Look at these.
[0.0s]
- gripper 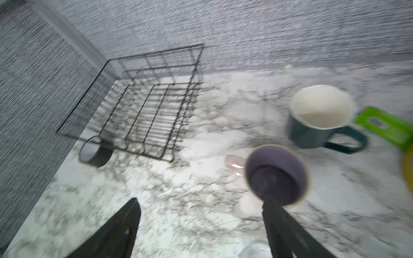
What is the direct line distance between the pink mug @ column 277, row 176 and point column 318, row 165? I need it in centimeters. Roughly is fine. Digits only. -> 8
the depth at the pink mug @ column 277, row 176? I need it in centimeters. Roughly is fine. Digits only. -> 30
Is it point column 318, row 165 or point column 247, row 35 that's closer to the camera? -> point column 318, row 165
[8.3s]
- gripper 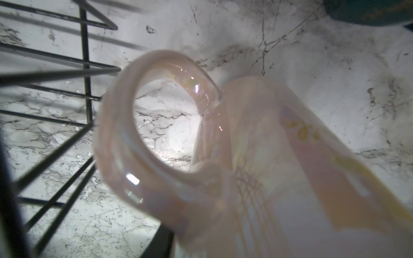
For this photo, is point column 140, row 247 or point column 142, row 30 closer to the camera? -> point column 142, row 30
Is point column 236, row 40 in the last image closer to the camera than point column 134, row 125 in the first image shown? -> yes
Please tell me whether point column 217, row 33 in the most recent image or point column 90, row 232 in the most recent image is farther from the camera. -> point column 90, row 232 in the most recent image
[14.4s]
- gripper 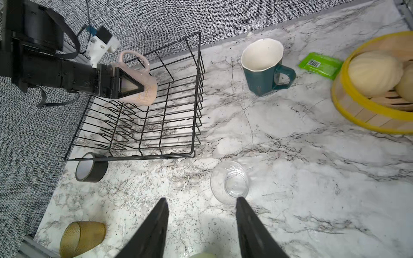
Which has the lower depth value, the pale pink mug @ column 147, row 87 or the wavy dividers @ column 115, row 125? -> pale pink mug
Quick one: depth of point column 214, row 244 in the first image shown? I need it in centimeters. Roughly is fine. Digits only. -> 29
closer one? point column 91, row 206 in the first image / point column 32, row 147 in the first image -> point column 91, row 206 in the first image
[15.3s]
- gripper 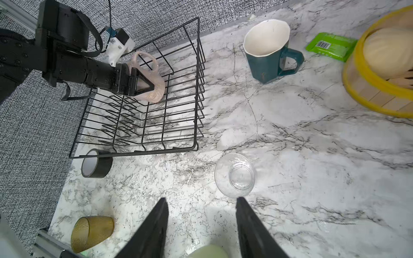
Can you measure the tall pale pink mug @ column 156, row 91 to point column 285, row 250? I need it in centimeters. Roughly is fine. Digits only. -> 44
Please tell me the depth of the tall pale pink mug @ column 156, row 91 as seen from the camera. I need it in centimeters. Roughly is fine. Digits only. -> 42
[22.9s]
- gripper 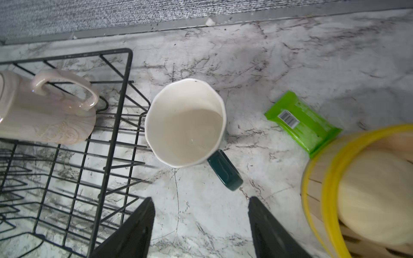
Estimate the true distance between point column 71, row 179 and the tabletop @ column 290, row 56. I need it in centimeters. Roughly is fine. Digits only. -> 47
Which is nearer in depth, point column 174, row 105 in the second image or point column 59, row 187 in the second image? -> point column 174, row 105 in the second image
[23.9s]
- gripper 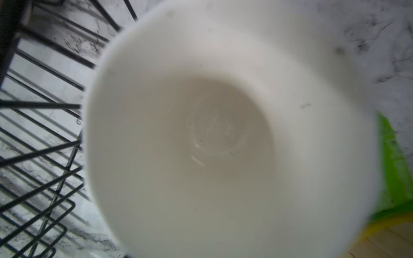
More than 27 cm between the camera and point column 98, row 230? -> no
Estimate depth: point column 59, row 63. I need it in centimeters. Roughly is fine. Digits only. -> 17
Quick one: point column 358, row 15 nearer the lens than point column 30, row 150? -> yes
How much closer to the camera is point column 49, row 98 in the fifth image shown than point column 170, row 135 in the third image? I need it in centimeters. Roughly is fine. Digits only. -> 25
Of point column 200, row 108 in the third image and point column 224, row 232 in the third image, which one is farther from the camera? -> point column 200, row 108 in the third image
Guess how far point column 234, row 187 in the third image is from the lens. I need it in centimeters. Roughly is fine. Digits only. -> 33
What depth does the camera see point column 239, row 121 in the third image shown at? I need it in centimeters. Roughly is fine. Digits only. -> 39
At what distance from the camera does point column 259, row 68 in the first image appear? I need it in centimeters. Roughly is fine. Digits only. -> 47
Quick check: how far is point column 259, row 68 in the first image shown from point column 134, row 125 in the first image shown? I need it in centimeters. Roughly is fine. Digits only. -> 48
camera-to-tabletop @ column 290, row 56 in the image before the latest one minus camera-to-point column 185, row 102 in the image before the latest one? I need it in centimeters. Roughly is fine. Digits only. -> 6
